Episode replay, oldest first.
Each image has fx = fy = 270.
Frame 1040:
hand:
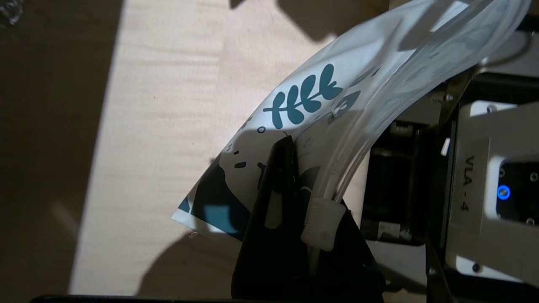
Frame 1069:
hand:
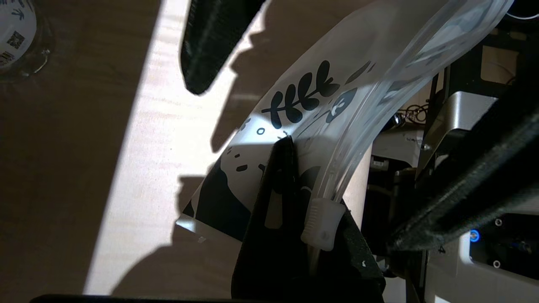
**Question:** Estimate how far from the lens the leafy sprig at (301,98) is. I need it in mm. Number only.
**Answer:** 139

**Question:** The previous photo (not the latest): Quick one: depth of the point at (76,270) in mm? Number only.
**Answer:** 187

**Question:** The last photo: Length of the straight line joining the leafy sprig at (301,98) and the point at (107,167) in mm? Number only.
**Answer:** 153

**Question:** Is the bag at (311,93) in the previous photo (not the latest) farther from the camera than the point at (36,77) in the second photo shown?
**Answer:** Nope

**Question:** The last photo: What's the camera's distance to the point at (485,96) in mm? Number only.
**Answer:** 363

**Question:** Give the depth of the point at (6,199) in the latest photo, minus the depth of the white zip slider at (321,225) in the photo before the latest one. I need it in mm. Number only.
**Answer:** 113

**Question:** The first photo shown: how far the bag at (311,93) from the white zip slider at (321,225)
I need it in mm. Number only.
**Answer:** 82

